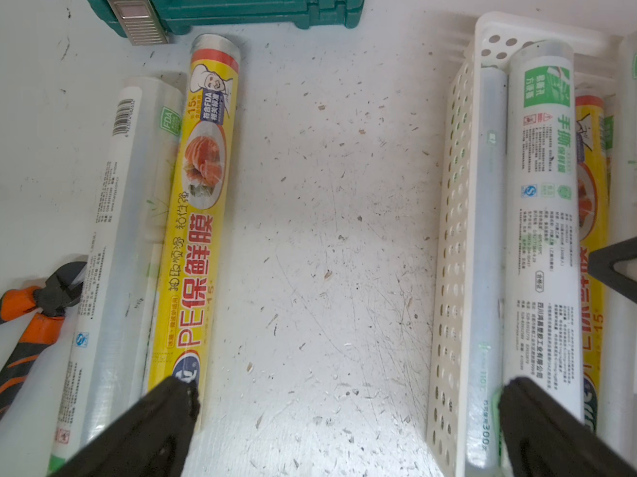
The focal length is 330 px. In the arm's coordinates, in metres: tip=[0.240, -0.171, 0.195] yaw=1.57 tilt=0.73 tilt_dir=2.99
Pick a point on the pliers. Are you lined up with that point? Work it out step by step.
Pliers: pixel (53, 298)
Where the gripper would land if lowered straight down: (318, 330)
Offset right in the image ~ -0.204 m
Offset up in the image ~ 0.025 m
Image right, in the arm's axes = (cos(yaw), sin(yaw)) = (cos(1.57), sin(1.57)) = (0.001, 1.000)
Image up, in the arm's axes = (-sin(yaw), cos(yaw)) = (-1.000, 0.001)
Move = offset right * image right + offset up * image up = -0.204 * (0.001, 1.000) + 0.025 * (-1.000, 0.001) = (-0.025, -0.204) m
Goal = tip + move = (0.240, -0.171) + (-0.025, -0.204) = (0.215, -0.375) m
Distance to move = sqrt((-0.025)**2 + (-0.204)**2) = 0.206 m
Lined up (within 0.02 m)? 0.206 >= 0.02, so no
